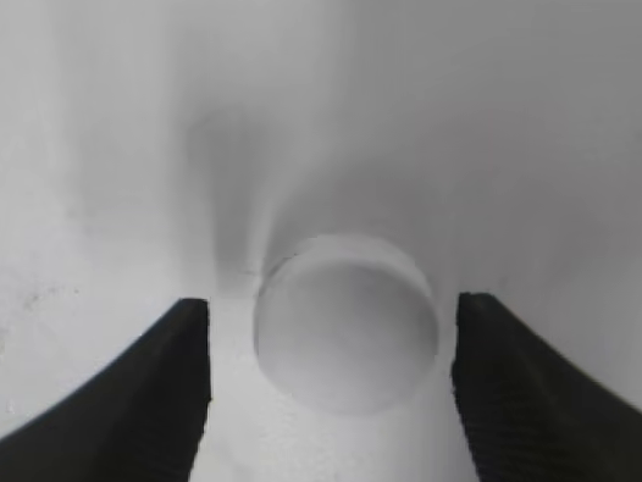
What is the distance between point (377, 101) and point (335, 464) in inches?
3.69

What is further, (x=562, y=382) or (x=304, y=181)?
(x=304, y=181)

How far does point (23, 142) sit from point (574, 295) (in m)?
0.127

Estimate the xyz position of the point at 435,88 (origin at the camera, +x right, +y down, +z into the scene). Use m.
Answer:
(0.023, -0.031, 0.121)

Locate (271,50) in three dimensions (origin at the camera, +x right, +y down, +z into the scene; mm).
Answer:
(-10, -39, 122)

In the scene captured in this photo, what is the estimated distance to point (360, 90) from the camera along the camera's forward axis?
4.82 inches

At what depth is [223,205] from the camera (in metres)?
0.135

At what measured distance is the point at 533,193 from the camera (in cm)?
12.6

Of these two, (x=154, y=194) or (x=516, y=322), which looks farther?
(x=154, y=194)

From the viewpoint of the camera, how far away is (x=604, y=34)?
11.3cm

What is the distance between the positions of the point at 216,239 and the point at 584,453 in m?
0.092

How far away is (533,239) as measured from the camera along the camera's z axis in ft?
0.426

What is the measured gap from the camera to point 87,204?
5.48 inches

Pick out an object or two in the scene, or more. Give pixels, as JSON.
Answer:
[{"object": "white cap", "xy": [348, 320]}]

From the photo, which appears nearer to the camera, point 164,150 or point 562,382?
point 562,382

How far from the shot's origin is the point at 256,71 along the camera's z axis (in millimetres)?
124

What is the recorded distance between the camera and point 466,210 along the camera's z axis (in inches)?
5.09
